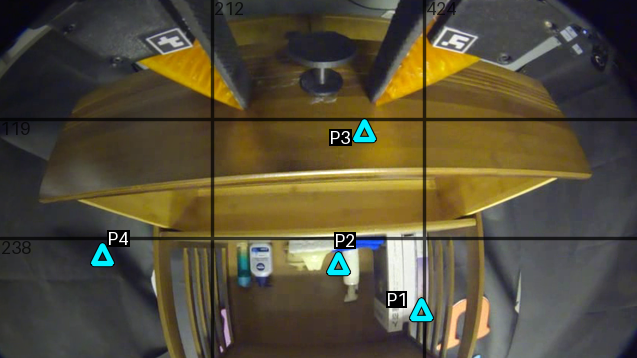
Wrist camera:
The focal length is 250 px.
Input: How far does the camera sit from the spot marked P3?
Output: 14.2cm
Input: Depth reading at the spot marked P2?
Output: 65.9cm
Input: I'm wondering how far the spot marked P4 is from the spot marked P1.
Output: 98.6cm
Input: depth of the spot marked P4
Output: 53.6cm
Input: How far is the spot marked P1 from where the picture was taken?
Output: 47.8cm
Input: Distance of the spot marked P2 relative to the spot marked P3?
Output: 60.2cm
